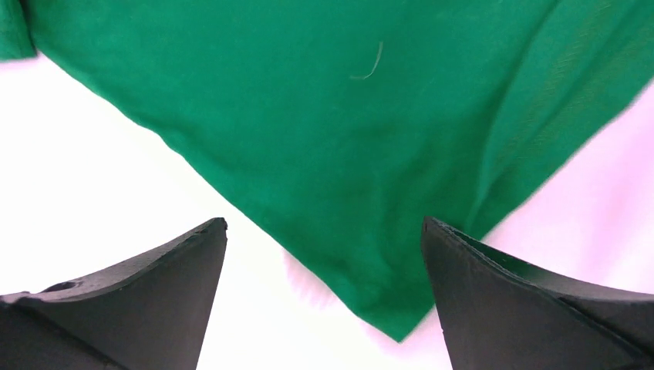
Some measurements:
Question: Can you estimate how far point <558, 142> is from point <133, 168> (mm)?
Answer: Measured point to point, point <133, 168> and point <558, 142> are 227 mm apart.

Question: Please tell me the depth of point <356, 331> as seen from the camera. Give it in mm.
Answer: The z-distance from the camera to point <356, 331> is 176 mm.

Question: Determine the distance from point <337, 307> to point <598, 294>. Give it in mm.
Answer: The straight-line distance between point <337, 307> and point <598, 294> is 130 mm.

Question: Checking: how far is point <621, 191> from point <370, 253> (mm)?
Answer: A straight line from point <621, 191> to point <370, 253> would be 119 mm long.

Question: the depth at point <598, 294> (mm)?
Answer: As far as I can tell, point <598, 294> is 63 mm from the camera.

Question: Is it point <621, 191> or point <133, 168> that's closer to the camera?
Answer: Of point <621, 191> and point <133, 168>, nearest the camera position is point <621, 191>.

